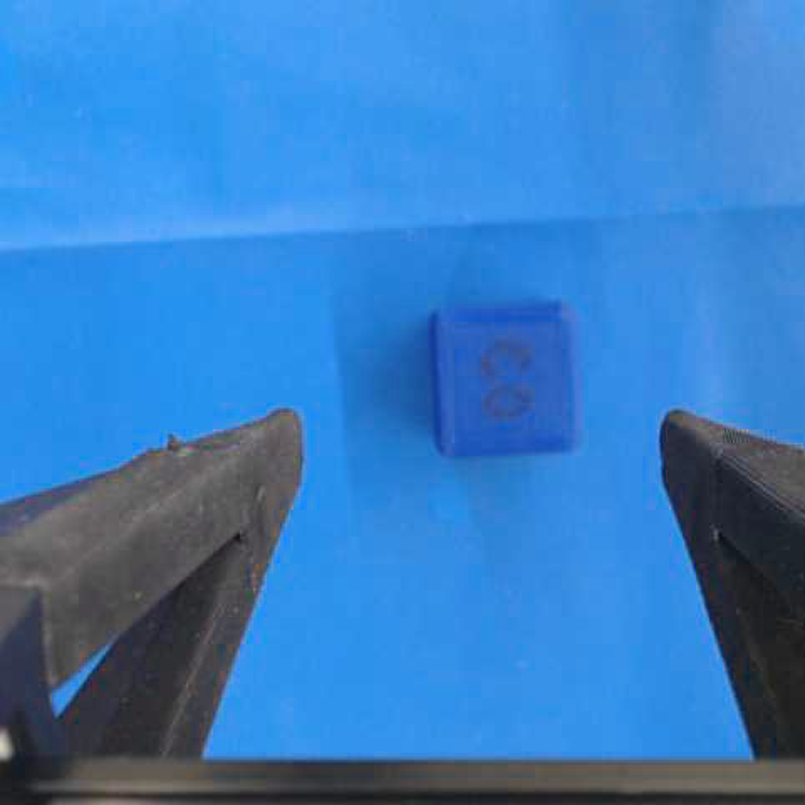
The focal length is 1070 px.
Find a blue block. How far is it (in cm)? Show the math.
Pixel: (505, 384)
Edge pixels: (500, 307), (509, 452)
Span in pixels = sqrt((509 - 500)^2 + (452 - 307)^2) = 145 px
Real span ≈ 3.9 cm
Distance from the camera = focal length * real span / span in pixels = 1070 * 3.9 / 145 = 28.8 cm
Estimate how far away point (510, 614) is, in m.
0.332
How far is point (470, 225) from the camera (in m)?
0.322
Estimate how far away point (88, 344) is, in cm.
32.3
